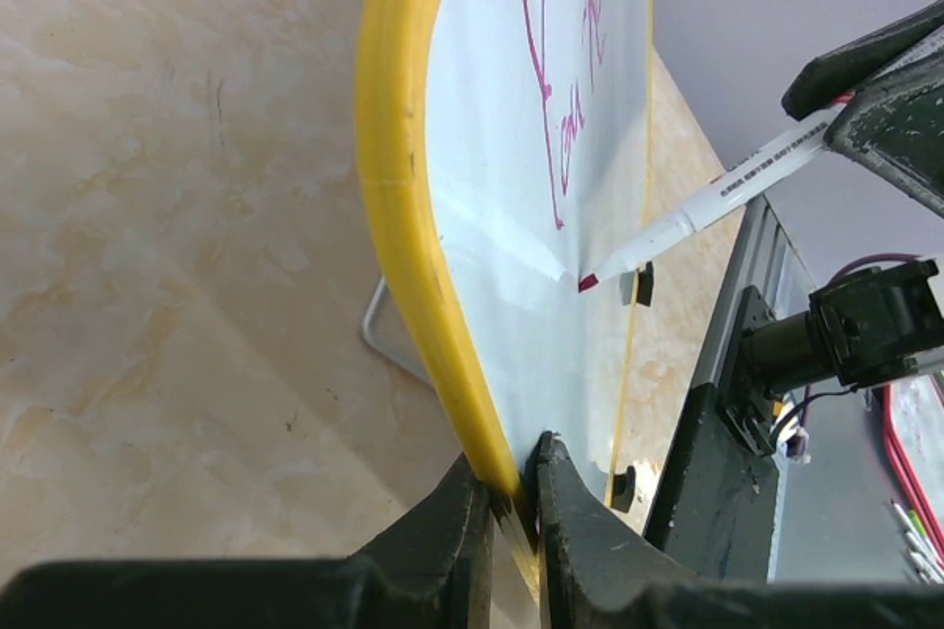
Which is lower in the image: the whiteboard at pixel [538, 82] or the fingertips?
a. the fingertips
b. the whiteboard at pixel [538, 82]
a
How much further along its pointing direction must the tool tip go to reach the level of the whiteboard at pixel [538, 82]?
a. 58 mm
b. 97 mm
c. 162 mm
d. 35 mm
d
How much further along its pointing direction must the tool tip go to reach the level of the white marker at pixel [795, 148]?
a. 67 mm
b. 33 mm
a
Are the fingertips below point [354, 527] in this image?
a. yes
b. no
b
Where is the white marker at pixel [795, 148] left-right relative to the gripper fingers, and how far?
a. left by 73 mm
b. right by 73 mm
b
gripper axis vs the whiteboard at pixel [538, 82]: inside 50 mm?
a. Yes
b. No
b
